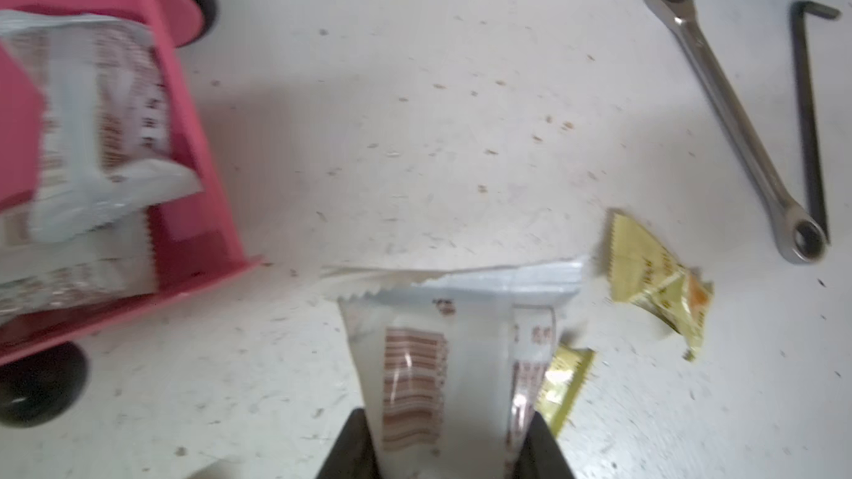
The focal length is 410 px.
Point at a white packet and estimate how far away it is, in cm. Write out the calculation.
Location: (108, 170)
Endpoints: (72, 15), (117, 218)
Apparent size = √((117 - 72)² + (218 - 15)²) = 208 px
Actual size ≈ 7.6 cm
Distance = focal length × actual size / apparent size = 410 × 7.6 / 208 = 15.0 cm
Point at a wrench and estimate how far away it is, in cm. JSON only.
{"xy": [800, 237], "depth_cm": 28.9}
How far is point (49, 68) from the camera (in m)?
0.149
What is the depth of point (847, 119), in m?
0.333
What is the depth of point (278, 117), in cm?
24.5
